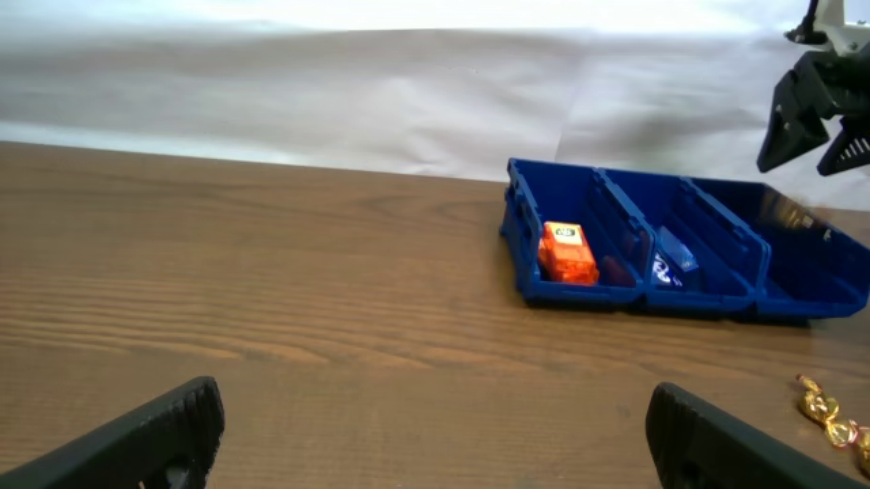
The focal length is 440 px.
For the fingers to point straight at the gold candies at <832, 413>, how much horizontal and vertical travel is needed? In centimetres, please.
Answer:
right by 27.9 cm, then down by 17.1 cm
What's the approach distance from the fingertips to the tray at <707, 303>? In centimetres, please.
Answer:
26.6 cm
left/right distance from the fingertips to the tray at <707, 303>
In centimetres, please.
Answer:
right by 23.1 cm
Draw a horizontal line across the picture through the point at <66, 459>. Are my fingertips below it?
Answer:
no
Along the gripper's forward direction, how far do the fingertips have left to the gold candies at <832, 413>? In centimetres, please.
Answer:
17.2 cm
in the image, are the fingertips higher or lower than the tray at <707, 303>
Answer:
lower
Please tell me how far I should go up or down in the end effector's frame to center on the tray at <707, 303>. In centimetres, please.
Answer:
down by 14.3 cm
